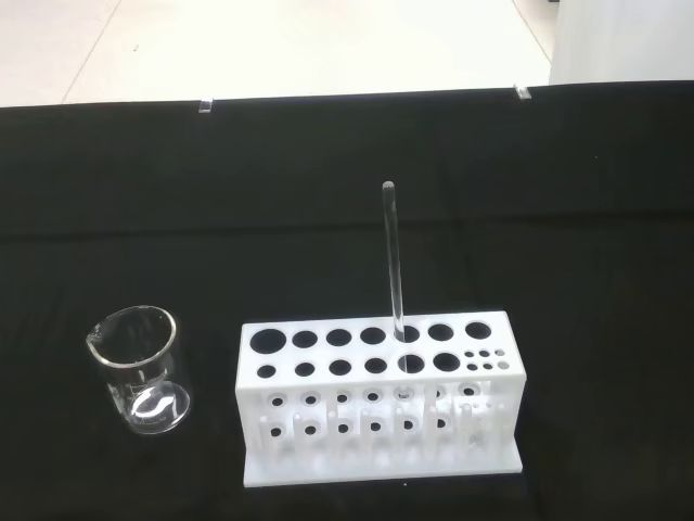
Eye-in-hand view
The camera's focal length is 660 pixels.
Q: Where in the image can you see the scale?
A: I'd need a view that shows the scale, and this one doesn't.
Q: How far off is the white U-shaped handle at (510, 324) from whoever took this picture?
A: I can't answer that: there isn't a white U-shaped handle in the photo.
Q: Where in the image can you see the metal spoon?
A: I don't see any metal spoon in this image.
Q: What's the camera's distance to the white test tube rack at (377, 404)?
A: 550 mm.
